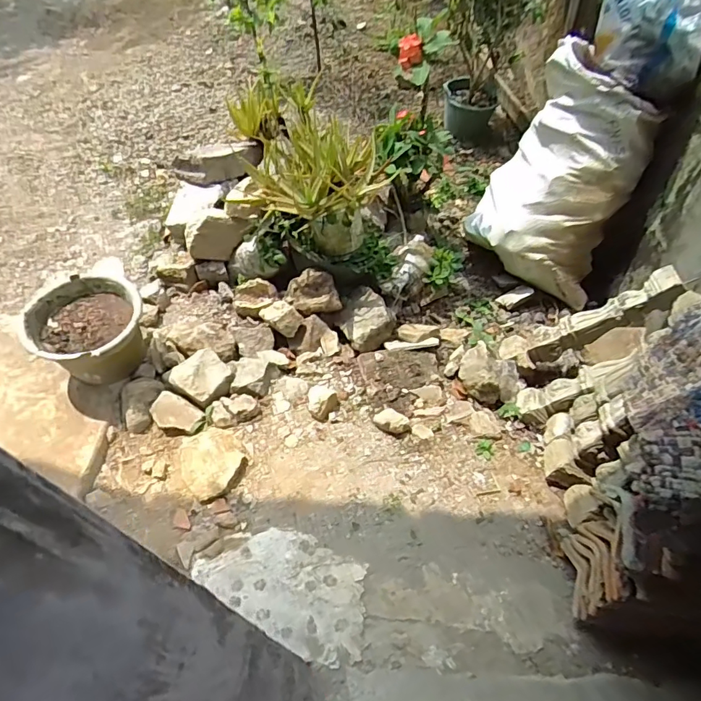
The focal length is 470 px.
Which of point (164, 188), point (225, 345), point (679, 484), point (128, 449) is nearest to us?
point (679, 484)

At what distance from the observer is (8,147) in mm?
2265

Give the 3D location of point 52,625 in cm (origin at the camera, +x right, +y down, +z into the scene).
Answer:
(-11.8, 10.9, 18.7)

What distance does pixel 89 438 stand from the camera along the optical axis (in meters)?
1.258

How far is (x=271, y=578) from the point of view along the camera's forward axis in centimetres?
106.3

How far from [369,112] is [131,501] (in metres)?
2.195

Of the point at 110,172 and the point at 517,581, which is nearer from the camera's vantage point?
the point at 517,581

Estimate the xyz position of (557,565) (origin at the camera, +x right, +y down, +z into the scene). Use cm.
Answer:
(47.3, 49.3, 108.2)

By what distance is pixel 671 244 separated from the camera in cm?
133.9

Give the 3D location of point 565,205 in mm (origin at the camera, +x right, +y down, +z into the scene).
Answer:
(670, -452, 1476)

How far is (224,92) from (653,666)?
279.5cm

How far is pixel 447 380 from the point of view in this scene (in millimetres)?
1470

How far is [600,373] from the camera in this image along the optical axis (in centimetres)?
119.4

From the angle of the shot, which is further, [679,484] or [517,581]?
[517,581]

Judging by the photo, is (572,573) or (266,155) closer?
(572,573)

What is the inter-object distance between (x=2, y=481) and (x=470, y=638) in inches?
41.51

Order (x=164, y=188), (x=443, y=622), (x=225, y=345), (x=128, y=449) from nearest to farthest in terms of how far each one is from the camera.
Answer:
1. (x=443, y=622)
2. (x=128, y=449)
3. (x=225, y=345)
4. (x=164, y=188)

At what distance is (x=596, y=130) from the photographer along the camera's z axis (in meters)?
1.388

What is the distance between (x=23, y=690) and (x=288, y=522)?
3.431 feet

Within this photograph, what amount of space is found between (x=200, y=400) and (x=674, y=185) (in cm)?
146.8

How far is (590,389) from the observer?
1.207m

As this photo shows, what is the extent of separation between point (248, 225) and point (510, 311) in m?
0.981

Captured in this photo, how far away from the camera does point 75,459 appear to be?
1243mm
